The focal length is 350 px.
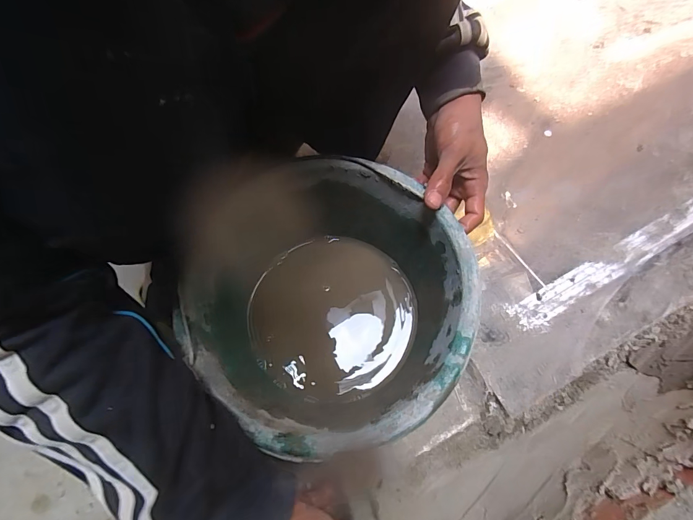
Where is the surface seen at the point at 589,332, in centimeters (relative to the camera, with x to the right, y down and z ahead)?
(29.8, 8.9, 42.9)

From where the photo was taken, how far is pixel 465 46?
0.323 m

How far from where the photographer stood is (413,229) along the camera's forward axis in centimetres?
37.0

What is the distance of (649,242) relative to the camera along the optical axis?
0.448 m

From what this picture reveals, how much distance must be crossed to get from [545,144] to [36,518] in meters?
0.819

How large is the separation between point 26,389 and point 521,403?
43.6cm

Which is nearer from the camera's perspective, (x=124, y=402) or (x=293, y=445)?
(x=124, y=402)

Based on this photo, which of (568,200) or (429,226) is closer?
(429,226)

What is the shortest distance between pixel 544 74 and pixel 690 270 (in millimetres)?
362

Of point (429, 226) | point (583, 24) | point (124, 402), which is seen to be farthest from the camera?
point (583, 24)

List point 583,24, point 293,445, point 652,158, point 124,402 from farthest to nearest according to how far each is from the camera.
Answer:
1. point 583,24
2. point 652,158
3. point 293,445
4. point 124,402

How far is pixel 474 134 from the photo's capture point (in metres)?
0.324

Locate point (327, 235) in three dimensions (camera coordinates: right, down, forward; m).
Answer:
(-0.024, -0.031, 0.446)

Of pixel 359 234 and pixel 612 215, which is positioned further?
pixel 612 215

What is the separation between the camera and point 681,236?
1.486 ft

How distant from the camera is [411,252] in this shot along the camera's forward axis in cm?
39.4

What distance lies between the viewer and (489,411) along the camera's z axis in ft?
1.332

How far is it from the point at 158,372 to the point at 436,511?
304 mm

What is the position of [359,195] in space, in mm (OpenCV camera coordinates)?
(14, -70, 385)

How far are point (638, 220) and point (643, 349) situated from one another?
0.547 feet

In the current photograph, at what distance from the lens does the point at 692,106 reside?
527 mm

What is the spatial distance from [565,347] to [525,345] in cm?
4.8

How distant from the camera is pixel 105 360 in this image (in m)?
0.213
